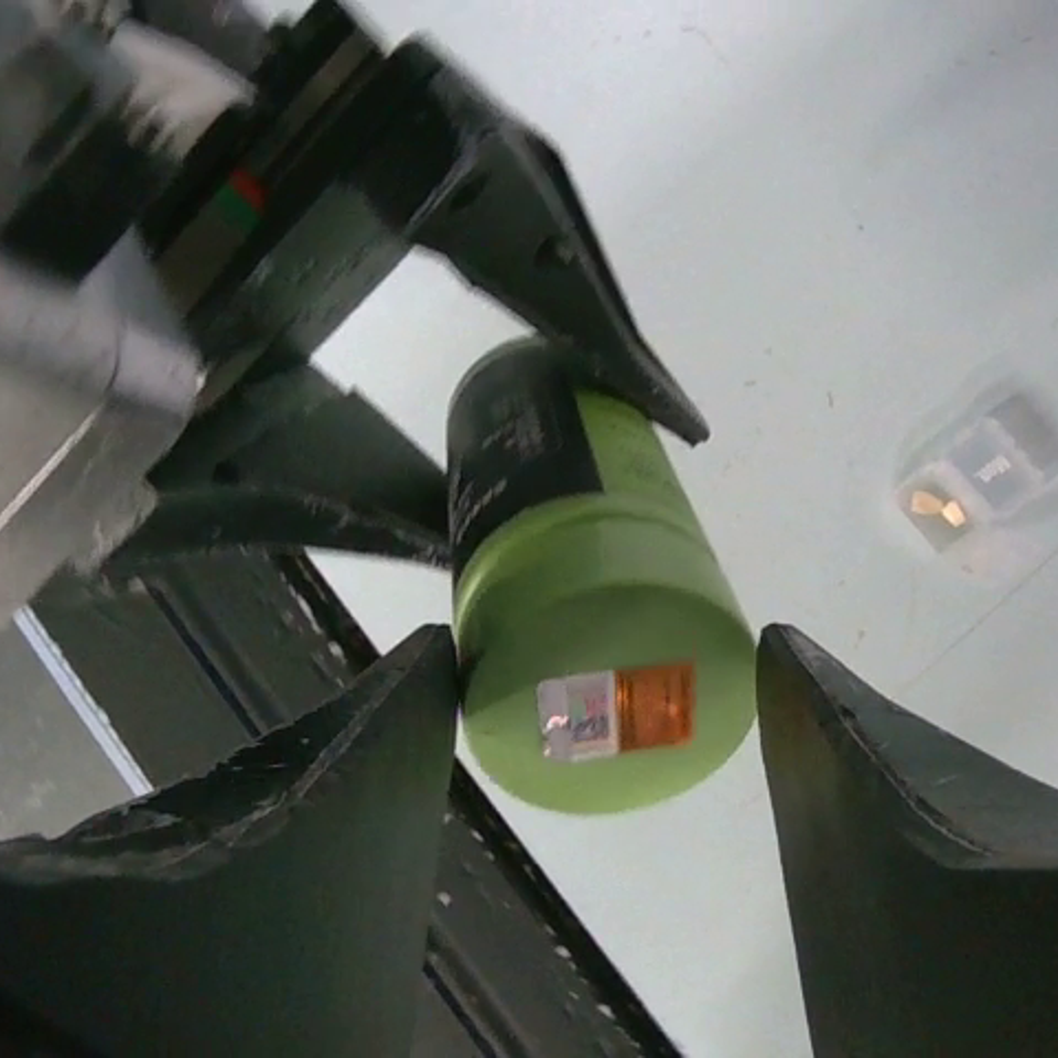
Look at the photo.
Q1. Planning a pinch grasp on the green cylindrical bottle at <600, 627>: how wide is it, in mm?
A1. 42 mm

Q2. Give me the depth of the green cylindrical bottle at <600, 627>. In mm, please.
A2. 138 mm

